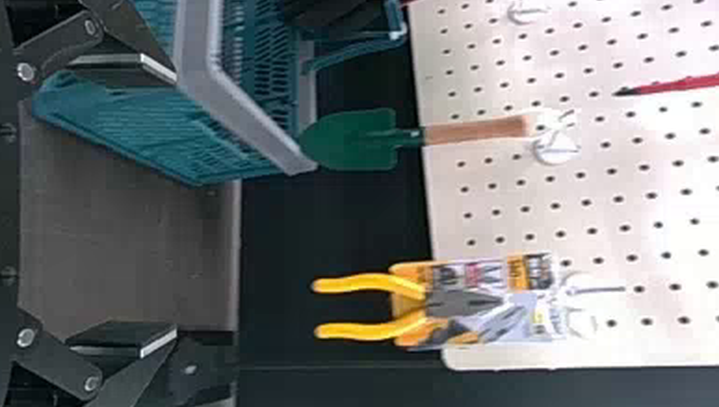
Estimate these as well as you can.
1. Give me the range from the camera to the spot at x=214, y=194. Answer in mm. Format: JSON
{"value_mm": 506}
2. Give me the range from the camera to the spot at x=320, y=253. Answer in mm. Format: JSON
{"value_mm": 510}
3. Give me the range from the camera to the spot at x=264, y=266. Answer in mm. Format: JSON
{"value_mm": 529}
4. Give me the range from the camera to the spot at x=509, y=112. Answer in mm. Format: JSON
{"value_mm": 453}
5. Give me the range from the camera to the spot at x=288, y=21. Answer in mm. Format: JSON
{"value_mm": 454}
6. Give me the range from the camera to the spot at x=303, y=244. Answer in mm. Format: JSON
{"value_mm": 519}
